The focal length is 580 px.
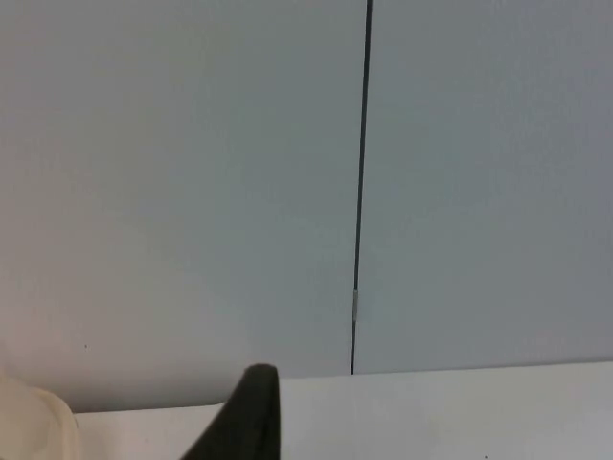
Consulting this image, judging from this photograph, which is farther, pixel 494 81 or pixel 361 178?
pixel 361 178

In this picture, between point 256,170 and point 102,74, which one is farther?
point 256,170

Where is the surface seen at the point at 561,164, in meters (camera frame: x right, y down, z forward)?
(0.219, -0.071, 0.503)

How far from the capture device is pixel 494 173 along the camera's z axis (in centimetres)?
50.6

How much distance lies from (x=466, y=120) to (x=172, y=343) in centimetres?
38.0

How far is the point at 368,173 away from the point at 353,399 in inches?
11.59

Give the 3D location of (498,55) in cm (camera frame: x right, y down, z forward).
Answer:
(14.2, -14.1, 43.4)

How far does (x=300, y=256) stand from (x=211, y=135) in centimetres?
15.1

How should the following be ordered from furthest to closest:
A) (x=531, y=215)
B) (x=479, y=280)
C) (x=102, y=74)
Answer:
(x=479, y=280)
(x=531, y=215)
(x=102, y=74)

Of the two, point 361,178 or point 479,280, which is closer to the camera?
point 361,178

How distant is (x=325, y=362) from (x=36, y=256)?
1.065 feet

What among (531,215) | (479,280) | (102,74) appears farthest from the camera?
(479,280)

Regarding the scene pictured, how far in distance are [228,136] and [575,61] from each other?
269 millimetres

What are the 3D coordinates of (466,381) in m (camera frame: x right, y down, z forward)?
(0.189, 0.158, 0.686)

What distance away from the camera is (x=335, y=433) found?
0.639m

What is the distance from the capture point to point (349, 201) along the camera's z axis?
0.516 m

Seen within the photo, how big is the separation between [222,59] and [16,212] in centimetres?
23.0

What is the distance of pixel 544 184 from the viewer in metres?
0.516

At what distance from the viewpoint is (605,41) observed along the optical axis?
43.2 cm

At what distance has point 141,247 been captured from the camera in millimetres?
539

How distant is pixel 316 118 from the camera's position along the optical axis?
0.459 m

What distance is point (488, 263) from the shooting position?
1.893 feet

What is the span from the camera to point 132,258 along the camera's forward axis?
0.547 m
